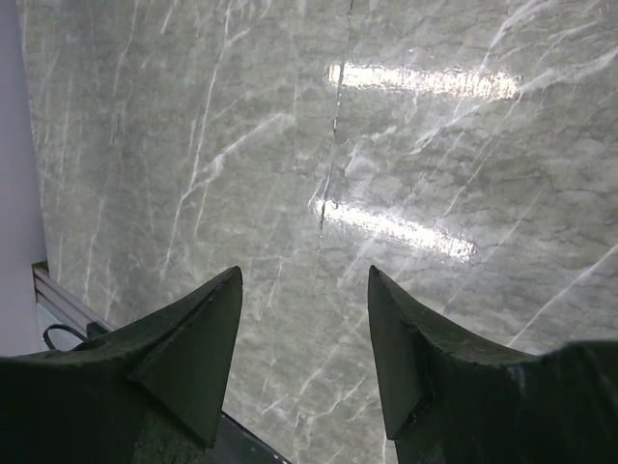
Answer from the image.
- The point at (47, 28) is how far from the camera? I need it in millimeters. Return JSON.
- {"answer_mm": 452}
- How far is the point at (134, 142) away from the point at (351, 91)? I need it in millimeters. Return JSON.
- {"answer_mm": 262}
- What's the camera depth reading for the point at (426, 262)? I need it in millimeters. Return JSON.
- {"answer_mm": 240}
- How big is the depth gap between the point at (134, 142) and the point at (351, 91)? I need it in millimeters. Return JSON.
- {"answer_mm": 151}
- How far is the point at (593, 121) from me, looking through this camera? I need it in millimeters. Return JSON.
- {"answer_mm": 178}
- Tell me how far into the scene the point at (488, 334) sits, measured from the camera. I need it in millimeters. Return JSON.
- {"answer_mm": 226}
- If I'm looking through this camera, how far away is the point at (323, 56)? I need it in millimeters. Return JSON.
- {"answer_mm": 251}
